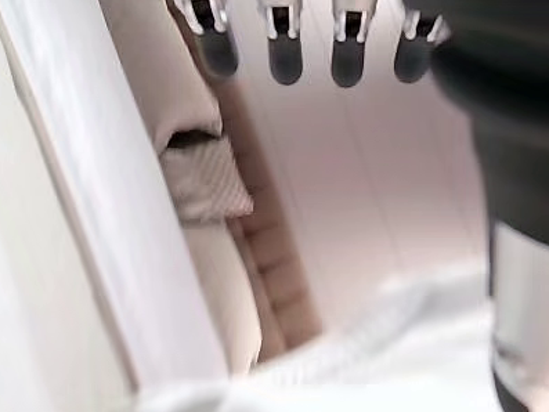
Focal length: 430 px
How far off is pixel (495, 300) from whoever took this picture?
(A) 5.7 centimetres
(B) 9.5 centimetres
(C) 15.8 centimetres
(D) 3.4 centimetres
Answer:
B
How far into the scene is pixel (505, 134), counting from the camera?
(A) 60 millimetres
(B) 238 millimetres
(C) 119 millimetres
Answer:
A
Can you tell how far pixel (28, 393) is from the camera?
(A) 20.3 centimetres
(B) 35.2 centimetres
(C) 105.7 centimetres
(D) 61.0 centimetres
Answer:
D
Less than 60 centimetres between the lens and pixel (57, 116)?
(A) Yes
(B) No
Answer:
B
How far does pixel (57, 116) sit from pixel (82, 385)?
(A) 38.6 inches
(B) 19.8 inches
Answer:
B
